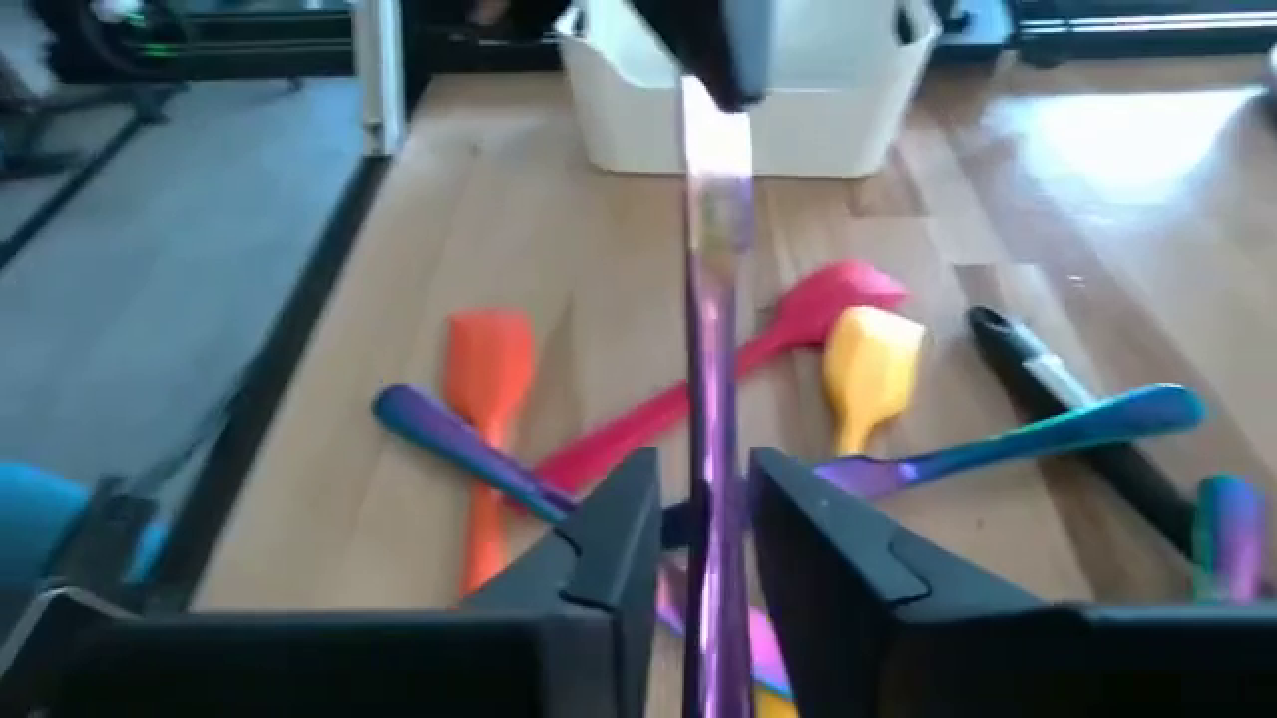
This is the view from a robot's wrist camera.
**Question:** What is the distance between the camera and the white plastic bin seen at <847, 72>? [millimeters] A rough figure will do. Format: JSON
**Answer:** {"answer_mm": 429}

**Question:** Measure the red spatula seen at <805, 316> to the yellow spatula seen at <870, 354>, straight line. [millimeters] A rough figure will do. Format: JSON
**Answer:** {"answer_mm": 36}

